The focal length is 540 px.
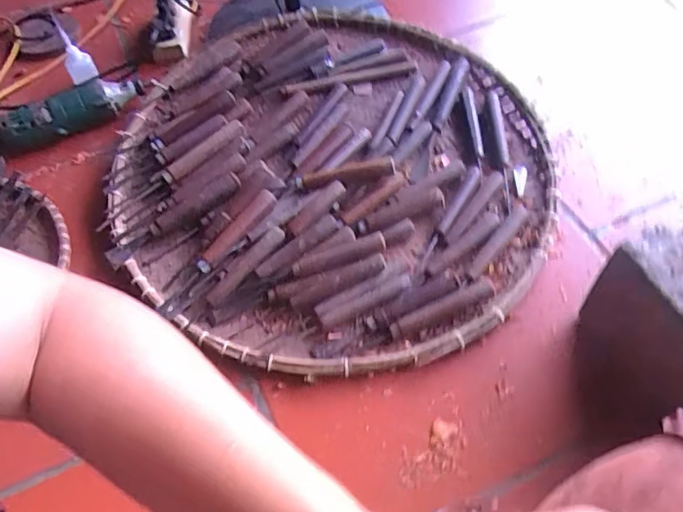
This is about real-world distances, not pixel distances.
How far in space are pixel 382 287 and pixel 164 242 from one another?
10.04 inches

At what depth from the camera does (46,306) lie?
10.24 inches

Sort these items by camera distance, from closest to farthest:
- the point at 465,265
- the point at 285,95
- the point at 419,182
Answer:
the point at 465,265, the point at 419,182, the point at 285,95

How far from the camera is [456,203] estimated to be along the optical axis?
622 millimetres

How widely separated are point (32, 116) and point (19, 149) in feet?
0.15

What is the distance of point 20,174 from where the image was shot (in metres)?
0.70

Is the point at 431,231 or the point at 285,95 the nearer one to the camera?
the point at 431,231

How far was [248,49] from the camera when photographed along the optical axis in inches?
29.36

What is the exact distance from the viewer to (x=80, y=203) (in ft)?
2.35

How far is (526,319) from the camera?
55.5 cm

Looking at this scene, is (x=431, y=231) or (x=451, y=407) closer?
(x=451, y=407)

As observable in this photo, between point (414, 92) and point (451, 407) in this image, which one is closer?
point (451, 407)

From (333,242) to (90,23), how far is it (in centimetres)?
62.7

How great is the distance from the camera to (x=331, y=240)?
596mm

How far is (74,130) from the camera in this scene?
2.333ft

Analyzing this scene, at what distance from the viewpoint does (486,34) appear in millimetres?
822

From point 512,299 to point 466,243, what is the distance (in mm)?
80

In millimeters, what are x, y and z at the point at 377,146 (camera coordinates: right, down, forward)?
(45, -138, 679)

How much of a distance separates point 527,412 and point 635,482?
290 mm

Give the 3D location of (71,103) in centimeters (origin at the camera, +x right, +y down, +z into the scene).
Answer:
(-34.4, -19.5, 70.0)

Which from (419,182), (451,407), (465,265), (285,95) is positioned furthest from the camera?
(285,95)

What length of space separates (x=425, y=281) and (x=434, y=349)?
7.7 cm

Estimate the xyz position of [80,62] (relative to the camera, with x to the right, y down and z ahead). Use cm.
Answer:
(-35.5, -26.4, 74.5)
